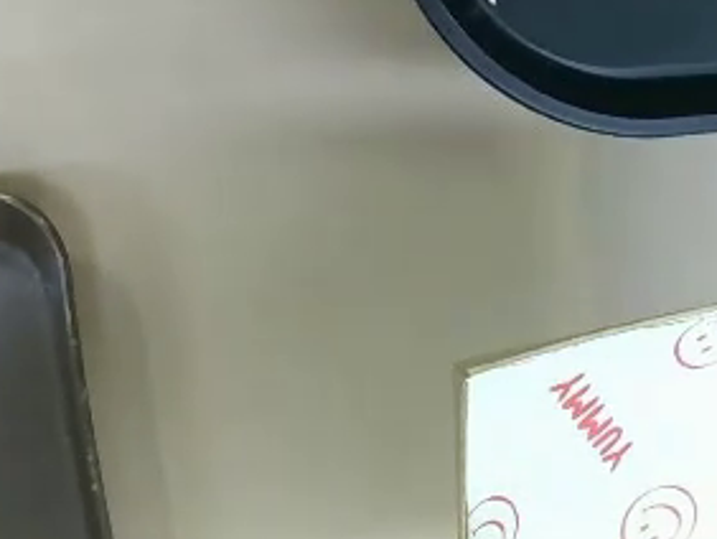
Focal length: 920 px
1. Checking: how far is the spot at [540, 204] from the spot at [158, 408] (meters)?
0.164 meters
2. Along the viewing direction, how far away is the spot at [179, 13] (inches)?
12.7 inches
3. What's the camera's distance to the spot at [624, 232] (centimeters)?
33.8 centimeters
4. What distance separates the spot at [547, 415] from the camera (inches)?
5.9 inches
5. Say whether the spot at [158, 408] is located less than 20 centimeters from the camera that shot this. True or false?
false
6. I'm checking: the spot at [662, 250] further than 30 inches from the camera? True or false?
false
